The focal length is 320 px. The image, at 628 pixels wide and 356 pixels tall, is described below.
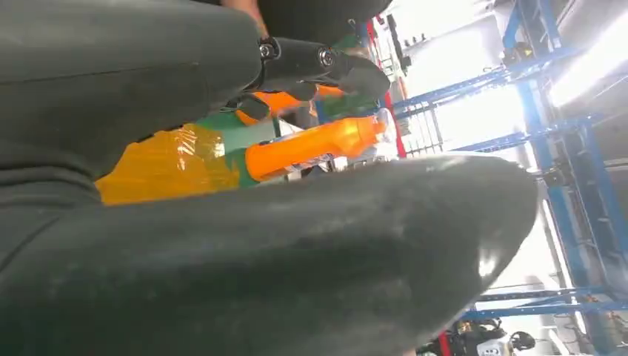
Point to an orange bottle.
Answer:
(311,145)

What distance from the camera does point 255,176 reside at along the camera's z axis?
62.0 cm

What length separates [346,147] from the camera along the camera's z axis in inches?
22.34

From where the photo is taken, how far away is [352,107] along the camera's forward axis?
226.0 centimetres
